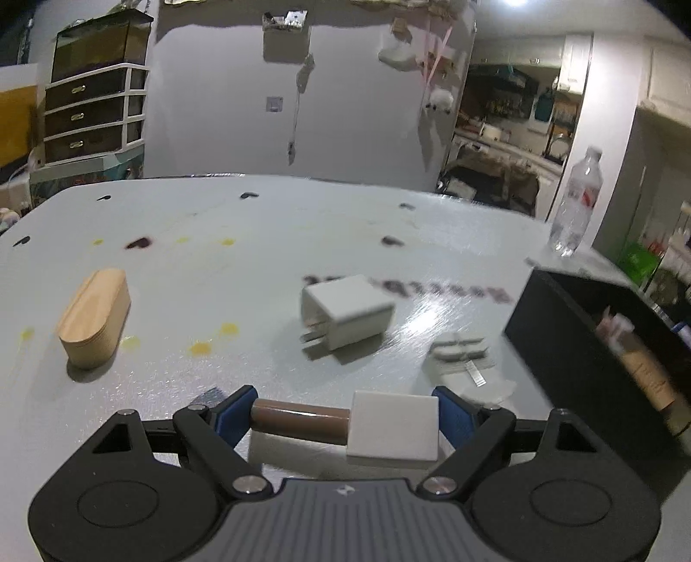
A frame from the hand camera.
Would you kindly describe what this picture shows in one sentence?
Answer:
A black gripper with blue pads holds a brown and white object over a white table with a few small items on it, with a wall, a set of drawers and a kitchen in the background.
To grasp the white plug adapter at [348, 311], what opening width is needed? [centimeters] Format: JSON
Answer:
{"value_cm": 6.2}
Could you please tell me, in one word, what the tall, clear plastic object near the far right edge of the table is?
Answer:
Bottle
